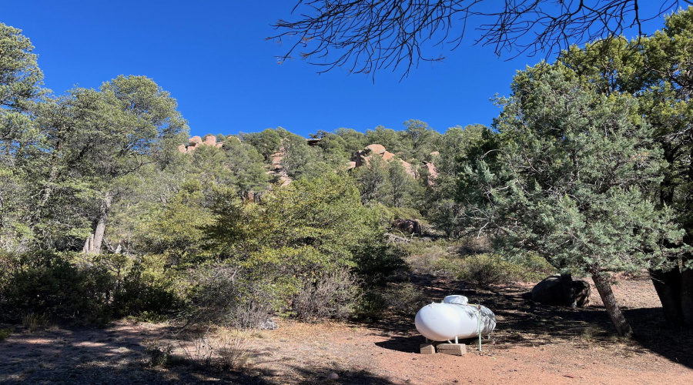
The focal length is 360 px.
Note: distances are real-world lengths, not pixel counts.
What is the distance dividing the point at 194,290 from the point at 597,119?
932cm

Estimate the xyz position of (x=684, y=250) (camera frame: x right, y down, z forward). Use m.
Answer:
(6.71, 1.15, 7.16)

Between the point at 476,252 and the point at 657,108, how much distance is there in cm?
1599

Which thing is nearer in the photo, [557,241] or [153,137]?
[557,241]

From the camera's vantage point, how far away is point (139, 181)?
2094 cm

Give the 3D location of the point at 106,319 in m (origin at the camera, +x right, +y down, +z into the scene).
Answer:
(-5.34, 2.82, 8.05)

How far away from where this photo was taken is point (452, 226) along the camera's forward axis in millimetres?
23750

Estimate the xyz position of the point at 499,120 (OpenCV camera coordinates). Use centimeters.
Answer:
(472, -222, 1115)

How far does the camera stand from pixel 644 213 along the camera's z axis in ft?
21.3

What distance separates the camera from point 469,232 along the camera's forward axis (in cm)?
894

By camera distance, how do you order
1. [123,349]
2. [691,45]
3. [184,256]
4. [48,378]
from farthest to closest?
1. [184,256]
2. [691,45]
3. [123,349]
4. [48,378]

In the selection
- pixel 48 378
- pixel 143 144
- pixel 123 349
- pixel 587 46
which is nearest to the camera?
pixel 587 46

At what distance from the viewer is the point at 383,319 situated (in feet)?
36.1

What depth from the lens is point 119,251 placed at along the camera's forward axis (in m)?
19.8

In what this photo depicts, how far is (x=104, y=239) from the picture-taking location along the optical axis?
20.9 metres

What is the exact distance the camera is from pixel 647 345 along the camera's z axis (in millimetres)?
7406

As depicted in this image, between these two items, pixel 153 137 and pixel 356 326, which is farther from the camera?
pixel 153 137

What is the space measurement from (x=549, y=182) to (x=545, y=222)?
1.67 meters

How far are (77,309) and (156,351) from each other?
4.35 meters

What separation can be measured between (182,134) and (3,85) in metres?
13.2

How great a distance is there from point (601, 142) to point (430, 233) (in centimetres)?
2499

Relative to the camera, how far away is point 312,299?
1014 centimetres

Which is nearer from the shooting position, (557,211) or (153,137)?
(557,211)
